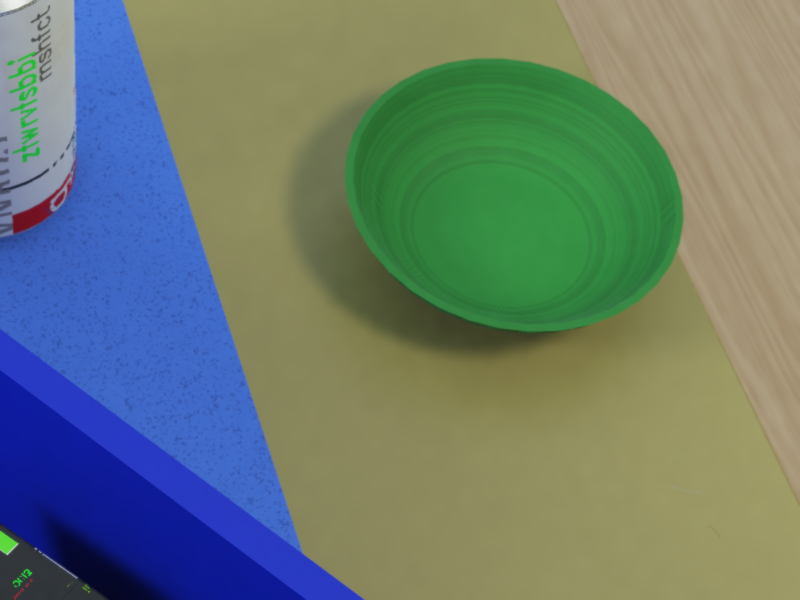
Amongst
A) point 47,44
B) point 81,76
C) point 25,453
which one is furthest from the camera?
point 81,76

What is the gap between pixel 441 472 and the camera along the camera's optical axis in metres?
0.611

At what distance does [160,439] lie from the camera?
1.977ft

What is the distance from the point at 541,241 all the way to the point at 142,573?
22.9cm

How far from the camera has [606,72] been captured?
157.0 centimetres

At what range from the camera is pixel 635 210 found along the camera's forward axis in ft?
2.186

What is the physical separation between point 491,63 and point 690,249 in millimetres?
821

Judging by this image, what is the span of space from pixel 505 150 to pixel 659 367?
10.5 cm

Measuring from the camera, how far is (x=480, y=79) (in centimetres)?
67.9

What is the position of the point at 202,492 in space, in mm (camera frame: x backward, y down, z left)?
(-459, 49, 51)

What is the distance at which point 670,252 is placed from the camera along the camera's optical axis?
2.093 feet

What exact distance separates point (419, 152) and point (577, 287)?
0.079m

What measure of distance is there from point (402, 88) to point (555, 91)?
0.061m

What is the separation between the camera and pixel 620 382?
64.2cm

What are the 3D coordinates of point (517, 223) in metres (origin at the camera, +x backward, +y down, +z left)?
(-0.671, -0.029, -0.044)

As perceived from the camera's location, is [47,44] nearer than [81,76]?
Yes

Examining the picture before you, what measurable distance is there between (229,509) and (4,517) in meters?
0.116

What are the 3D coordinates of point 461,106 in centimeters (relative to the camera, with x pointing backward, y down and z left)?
(-68.1, -7.3, -2.3)

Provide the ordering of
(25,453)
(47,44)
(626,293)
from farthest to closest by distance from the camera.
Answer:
1. (626,293)
2. (47,44)
3. (25,453)

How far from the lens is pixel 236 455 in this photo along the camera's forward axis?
0.603 meters

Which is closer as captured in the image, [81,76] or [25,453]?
[25,453]

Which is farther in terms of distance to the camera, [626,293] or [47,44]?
[626,293]

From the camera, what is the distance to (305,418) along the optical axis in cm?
61.6
